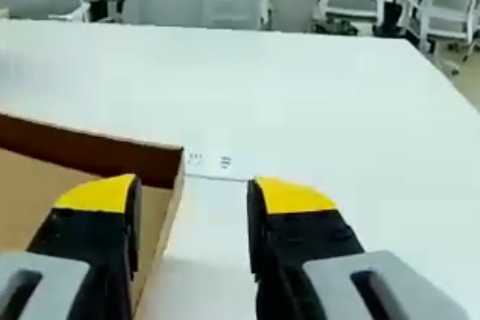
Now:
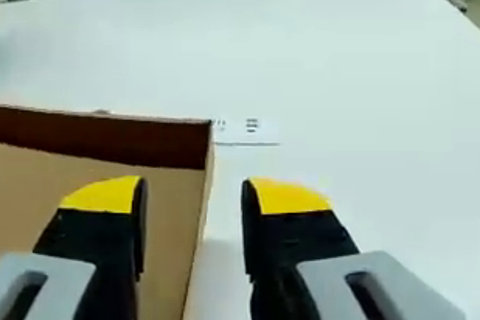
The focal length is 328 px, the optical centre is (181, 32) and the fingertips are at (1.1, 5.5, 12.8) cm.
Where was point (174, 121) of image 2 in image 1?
[155, 145]
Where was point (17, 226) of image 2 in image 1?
[9, 224]
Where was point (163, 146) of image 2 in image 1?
[143, 167]
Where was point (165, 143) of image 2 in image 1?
[144, 164]
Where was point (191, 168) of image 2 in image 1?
[163, 188]
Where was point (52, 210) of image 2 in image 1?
[46, 210]
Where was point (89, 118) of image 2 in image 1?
[79, 134]
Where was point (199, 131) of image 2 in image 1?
[174, 156]
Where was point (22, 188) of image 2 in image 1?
[14, 190]
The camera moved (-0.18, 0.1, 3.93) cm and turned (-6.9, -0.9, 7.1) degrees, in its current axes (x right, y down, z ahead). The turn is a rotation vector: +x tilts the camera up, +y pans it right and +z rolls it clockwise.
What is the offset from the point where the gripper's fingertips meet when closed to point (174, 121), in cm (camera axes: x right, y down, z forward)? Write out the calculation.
Same point in image 1: (155, 145)
Lens distortion: too large to triangulate
Estimated depth ≈ 21.5 cm
Right of the camera ≈ -0.5 cm
Down from the camera ≈ 6.0 cm
From the fingertips = (right, down, depth) - fingertips = (-0.5, 6.0, 21.5) - (1.1, 5.5, 12.8) = (-1.6, 0.5, 8.7) cm
Between the fingers? no
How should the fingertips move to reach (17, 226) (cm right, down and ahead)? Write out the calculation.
Same point in image 1: (9, 224)
Lens distortion: too large to triangulate
Estimated depth ≈ 18.3 cm
Right of the camera ≈ -11.8 cm
Down from the camera ≈ 13.9 cm
From the fingertips = (right, down, depth) - fingertips = (-11.8, 13.9, 18.3) - (1.1, 5.5, 12.8) = (-12.9, 8.4, 5.5) cm
Between the fingers? no
